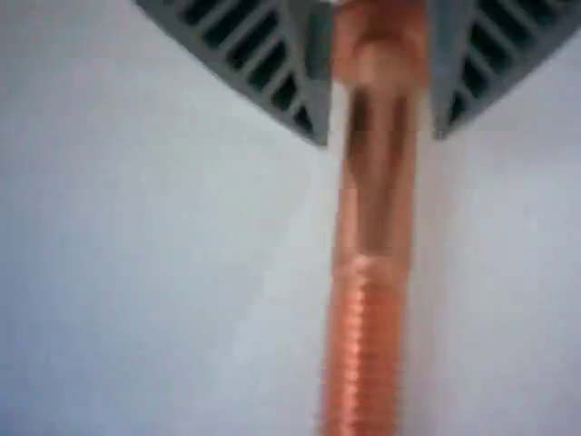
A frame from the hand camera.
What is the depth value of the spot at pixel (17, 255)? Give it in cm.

13.8

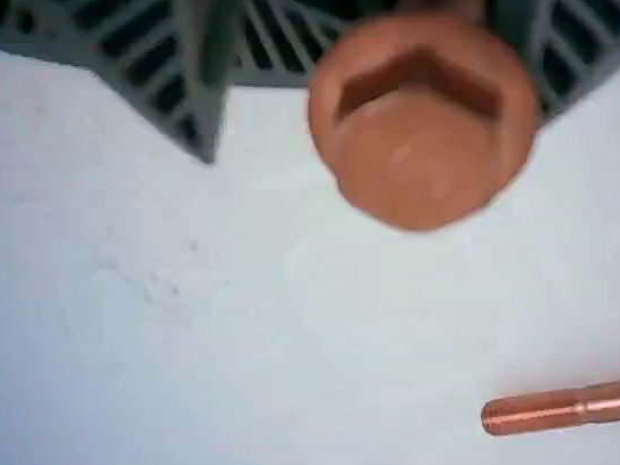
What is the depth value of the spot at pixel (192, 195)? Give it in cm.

26.6

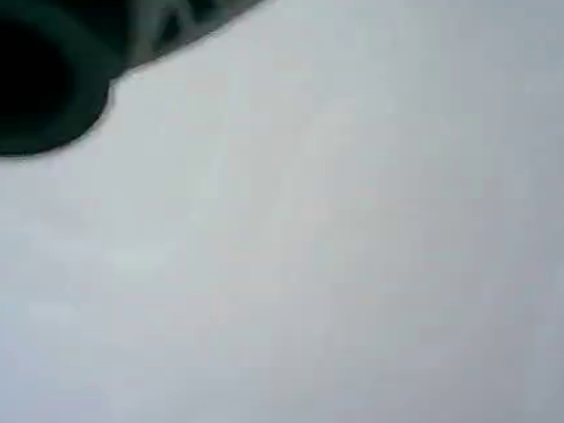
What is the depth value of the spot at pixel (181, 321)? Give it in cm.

29.0

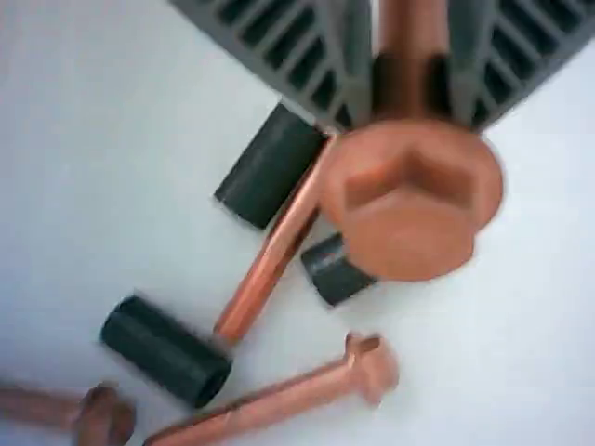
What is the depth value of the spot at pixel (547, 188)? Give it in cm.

27.0

